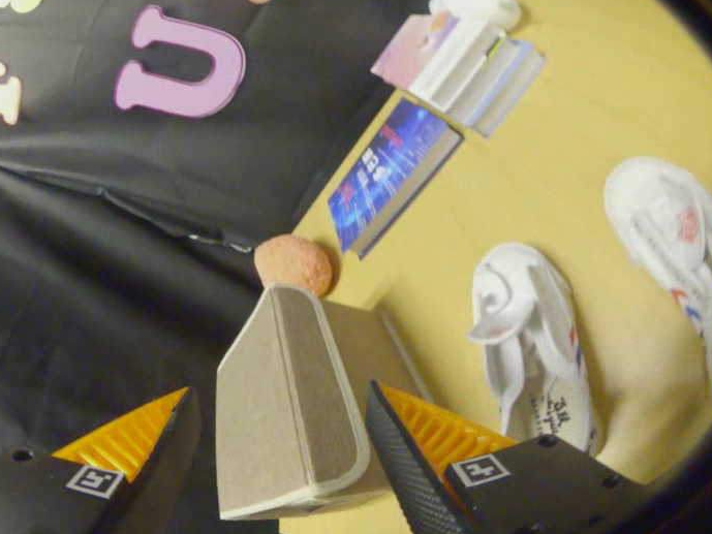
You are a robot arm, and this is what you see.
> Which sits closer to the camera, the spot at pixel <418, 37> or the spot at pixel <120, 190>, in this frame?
The spot at pixel <418, 37>, I think.
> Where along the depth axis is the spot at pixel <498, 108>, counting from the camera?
Roughly 35.9 cm.
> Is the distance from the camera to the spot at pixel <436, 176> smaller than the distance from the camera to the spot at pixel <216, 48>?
yep
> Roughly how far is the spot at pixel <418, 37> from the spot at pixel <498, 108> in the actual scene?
It comes to 21.0 cm.
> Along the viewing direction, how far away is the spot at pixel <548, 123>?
30.6 cm, roughly.
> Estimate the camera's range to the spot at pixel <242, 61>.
The depth is 60.3 cm.
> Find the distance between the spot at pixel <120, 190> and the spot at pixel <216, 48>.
approx 52.8 cm
